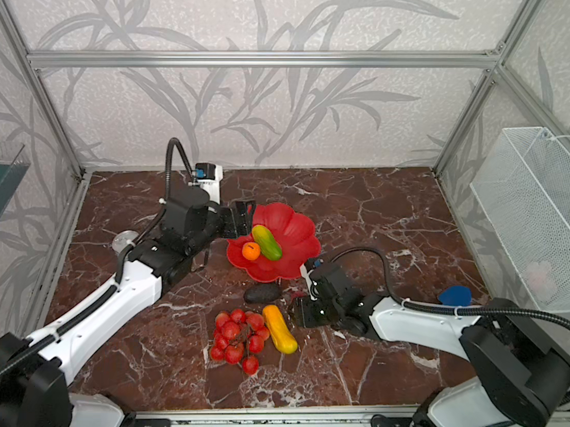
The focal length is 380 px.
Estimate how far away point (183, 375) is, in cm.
83.8
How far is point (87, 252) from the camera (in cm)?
104.6
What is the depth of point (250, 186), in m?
1.20
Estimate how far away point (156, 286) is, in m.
0.56
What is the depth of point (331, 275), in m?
0.71
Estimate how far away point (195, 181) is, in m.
0.68
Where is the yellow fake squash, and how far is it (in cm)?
(285, 341), 84.5 cm
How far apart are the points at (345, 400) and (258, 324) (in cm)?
24.0
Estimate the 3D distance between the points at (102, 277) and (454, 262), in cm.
94.2
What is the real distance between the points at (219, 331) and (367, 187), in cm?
66.5
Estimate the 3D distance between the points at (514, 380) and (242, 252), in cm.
65.0
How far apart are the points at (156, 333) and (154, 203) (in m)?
0.41
